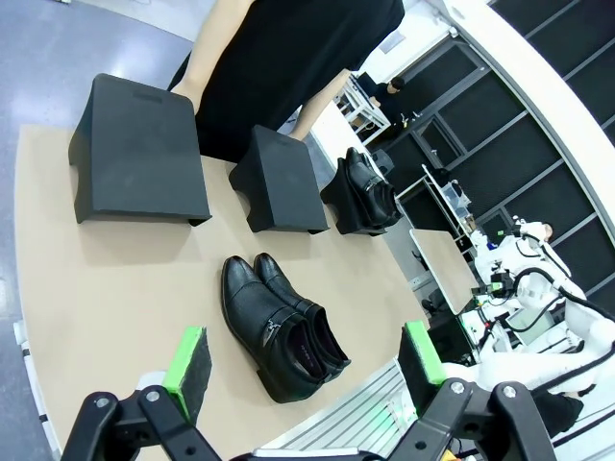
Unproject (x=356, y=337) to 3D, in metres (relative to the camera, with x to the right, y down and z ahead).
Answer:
(0.118, 0.245, 0.811)

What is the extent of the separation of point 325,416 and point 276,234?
459 mm

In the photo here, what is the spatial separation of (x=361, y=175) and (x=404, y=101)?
4321 mm

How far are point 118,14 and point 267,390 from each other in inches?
126.26

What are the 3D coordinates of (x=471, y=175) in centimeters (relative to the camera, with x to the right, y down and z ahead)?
(224.6, -82.9, 436.4)

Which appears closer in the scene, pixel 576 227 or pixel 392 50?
pixel 576 227

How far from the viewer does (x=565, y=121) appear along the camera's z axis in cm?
327.3

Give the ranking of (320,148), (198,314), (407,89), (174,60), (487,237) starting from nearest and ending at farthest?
(198,314) < (320,148) < (174,60) < (487,237) < (407,89)

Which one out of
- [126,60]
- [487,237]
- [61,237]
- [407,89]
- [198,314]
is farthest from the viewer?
[407,89]

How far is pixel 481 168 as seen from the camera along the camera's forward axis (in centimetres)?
425.1

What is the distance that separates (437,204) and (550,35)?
9.696ft

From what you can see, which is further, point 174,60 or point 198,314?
point 174,60

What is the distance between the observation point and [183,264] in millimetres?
554

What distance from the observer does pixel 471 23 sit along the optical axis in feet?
12.467

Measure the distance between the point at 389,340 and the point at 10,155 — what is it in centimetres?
167.7

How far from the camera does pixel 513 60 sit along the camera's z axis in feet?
11.701

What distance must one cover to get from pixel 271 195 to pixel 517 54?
4.557 meters

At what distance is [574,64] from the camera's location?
3038 mm

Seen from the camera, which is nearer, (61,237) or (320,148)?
(61,237)

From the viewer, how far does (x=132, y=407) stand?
91 millimetres

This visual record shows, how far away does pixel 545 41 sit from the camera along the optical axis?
3.221 m

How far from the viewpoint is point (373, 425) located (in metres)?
0.871

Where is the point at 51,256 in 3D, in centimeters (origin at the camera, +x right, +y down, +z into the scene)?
(-34.2, 2.8, 37.8)
